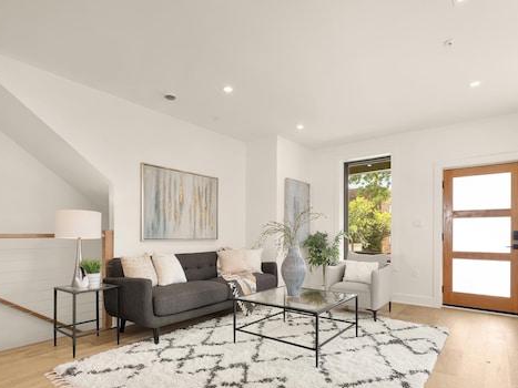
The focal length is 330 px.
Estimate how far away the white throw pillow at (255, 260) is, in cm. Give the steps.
Endpoints: (254, 249), (254, 272)
Actual span ≈ 33.0 cm
Span in pixels = 272 - 249 = 23 px
Depth = focal length × actual span / span in pixels = 330 × 33.0 / 23 = 473.5 cm
